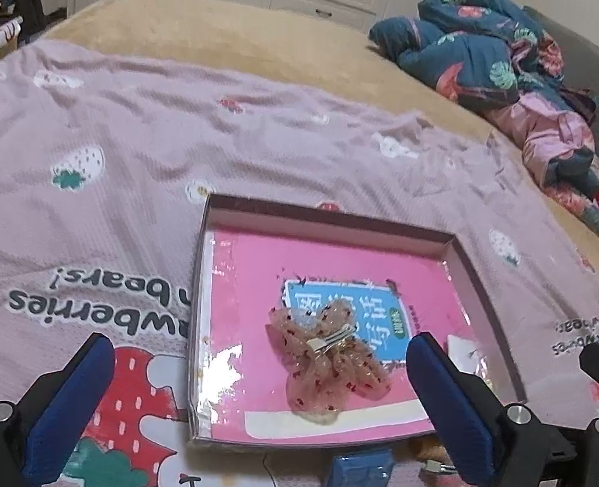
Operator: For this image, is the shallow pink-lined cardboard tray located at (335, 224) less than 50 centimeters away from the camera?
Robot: yes
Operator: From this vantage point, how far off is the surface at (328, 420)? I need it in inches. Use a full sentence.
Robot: The range from the camera to the surface at (328, 420) is 9.8 inches.
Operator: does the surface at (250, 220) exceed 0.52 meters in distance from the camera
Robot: no
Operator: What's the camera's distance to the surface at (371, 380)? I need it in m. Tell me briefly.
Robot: The surface at (371, 380) sits 0.269 meters from the camera.
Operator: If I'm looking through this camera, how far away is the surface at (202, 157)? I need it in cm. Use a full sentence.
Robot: Relative to the camera, the surface at (202, 157) sits at a depth of 40.2 centimeters.
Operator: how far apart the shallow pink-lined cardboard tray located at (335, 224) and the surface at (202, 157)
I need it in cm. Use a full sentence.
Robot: The vector from the shallow pink-lined cardboard tray located at (335, 224) to the surface at (202, 157) has a length of 17.2 centimeters.
